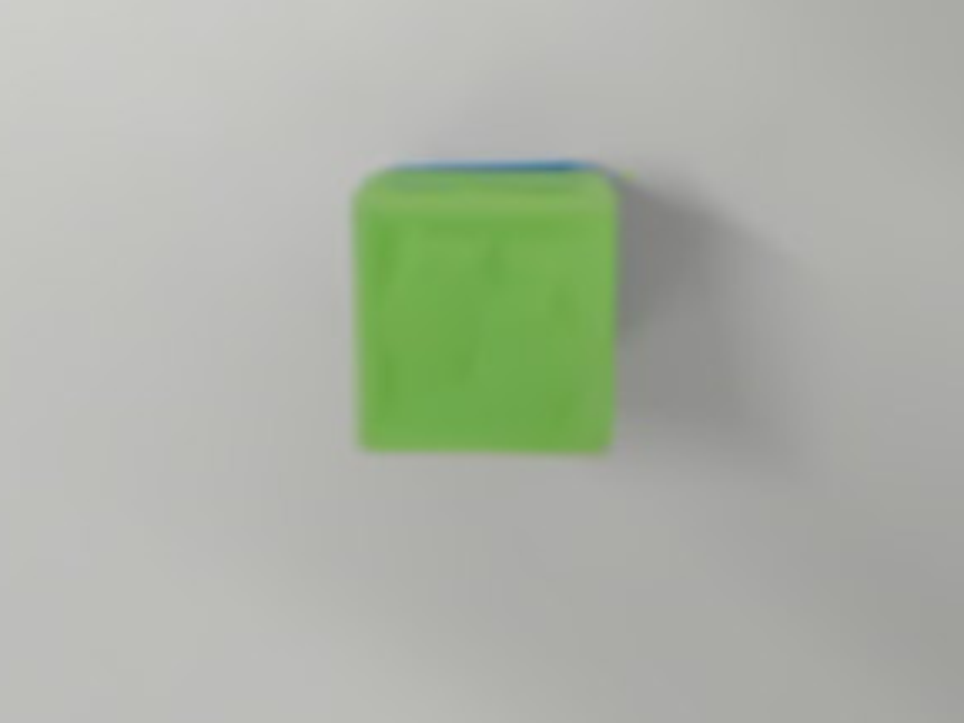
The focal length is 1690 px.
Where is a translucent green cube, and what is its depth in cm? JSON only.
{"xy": [487, 266], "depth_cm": 34.9}
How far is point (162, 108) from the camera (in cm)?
44.2
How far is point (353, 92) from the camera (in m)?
0.441
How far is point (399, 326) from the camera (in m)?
0.353
